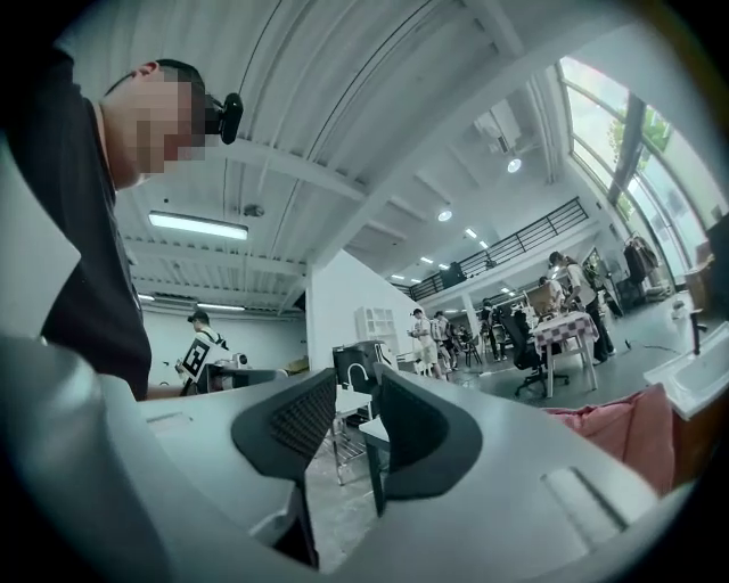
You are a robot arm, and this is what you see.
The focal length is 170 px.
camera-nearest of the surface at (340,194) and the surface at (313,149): surface at (313,149)
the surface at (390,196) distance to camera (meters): 1.62
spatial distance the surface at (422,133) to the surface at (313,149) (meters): 0.94
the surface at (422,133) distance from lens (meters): 1.08
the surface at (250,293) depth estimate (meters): 3.85
